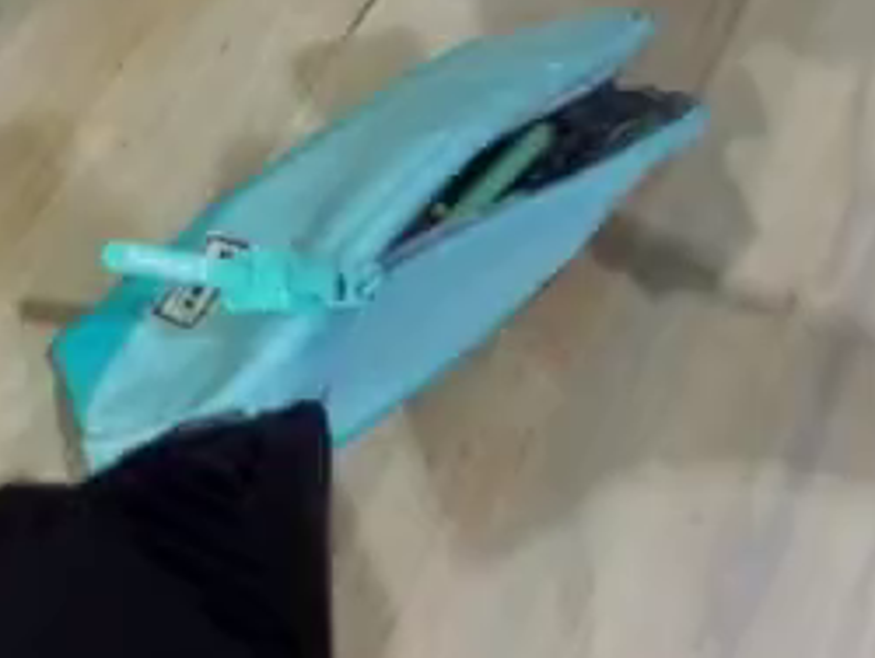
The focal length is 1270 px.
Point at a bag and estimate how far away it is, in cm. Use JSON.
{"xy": [372, 253], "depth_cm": 34.1}
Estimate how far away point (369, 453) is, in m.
0.43
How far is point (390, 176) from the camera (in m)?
0.35
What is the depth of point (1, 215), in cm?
40.2
